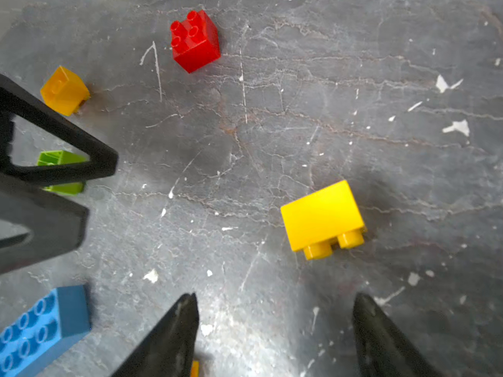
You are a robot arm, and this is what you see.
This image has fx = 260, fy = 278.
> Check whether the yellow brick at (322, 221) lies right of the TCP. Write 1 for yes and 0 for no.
1
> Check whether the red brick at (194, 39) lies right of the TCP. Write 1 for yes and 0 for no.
0
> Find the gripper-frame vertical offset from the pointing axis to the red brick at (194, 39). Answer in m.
Up 0.076 m.
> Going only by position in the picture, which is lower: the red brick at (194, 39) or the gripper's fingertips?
The gripper's fingertips.
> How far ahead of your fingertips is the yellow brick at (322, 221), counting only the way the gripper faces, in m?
0.025 m.
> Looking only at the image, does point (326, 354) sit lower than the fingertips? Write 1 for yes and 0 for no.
1.
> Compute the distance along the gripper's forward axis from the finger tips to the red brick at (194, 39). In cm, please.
14.3 cm.
